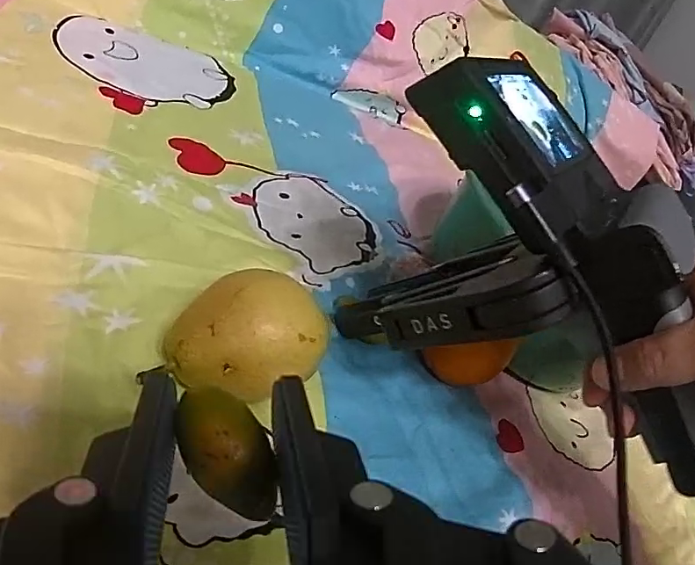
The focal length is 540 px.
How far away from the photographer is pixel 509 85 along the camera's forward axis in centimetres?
19.6

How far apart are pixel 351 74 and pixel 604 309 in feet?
1.67

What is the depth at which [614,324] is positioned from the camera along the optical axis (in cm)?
17.9

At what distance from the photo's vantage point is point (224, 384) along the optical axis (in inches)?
8.07

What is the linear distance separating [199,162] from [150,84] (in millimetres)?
99

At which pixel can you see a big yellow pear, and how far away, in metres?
(247, 331), 0.202 metres

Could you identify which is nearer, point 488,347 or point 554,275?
point 554,275

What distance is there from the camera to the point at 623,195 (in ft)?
0.63

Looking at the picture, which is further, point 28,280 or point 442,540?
point 28,280

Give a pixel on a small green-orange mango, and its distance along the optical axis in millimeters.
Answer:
(223, 455), 106 millimeters

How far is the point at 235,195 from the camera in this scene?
1.100 feet

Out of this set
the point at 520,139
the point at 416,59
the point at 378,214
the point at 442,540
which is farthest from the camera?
the point at 416,59

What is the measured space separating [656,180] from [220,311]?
0.90m

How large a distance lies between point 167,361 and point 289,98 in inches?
14.28

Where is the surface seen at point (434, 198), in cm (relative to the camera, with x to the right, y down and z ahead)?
(8.4, -7.8, 50.2)

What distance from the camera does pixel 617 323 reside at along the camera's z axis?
0.18 m

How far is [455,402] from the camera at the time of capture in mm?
312

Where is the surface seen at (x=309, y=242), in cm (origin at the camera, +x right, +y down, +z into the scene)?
(-2.4, -2.6, 34.3)

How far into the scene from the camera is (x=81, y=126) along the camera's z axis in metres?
0.29
